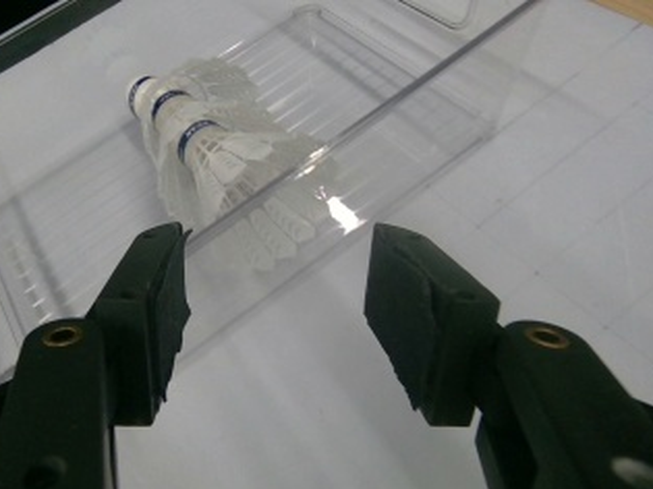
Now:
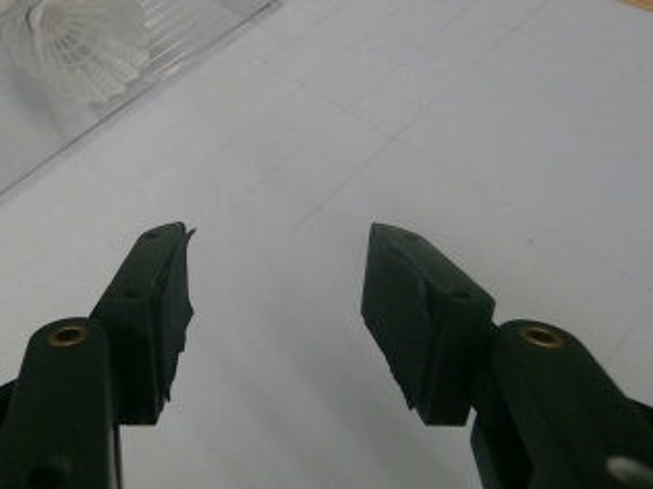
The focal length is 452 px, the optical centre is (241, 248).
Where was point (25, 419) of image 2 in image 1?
on the gripper
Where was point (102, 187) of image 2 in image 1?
[270, 404]
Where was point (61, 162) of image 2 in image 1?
[215, 350]
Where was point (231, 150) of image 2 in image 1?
hidden
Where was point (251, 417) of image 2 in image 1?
out of view
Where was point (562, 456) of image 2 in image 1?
on the gripper
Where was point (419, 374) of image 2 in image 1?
on the gripper
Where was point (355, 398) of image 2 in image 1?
out of view
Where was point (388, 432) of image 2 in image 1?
out of view
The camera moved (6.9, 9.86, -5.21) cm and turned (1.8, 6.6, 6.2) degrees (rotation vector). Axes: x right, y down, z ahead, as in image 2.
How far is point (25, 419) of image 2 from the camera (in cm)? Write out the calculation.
Match in image 1: it moves with the camera, so can't triangulate
Estimated depth: about 5.5 cm
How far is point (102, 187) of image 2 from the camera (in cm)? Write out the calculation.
Match in image 1: (270, 404)
Lens distortion: small
With the camera's turn undone = (270, 404) rotated by (-1.8, -6.6, -6.2) degrees = (236, 418)
Shift in y = 418 - 187 = 231 px
Pixels from centre = 418 - 248 = 170 px
Depth = (focal length * move down - pixels from centre * move ahead) / shift = (452 * 9.86 - 170 * (-5.21)) / 231 = (4456.72 - (-885.7)) / 231 = 5342.42 / 231 = 23.1 cm
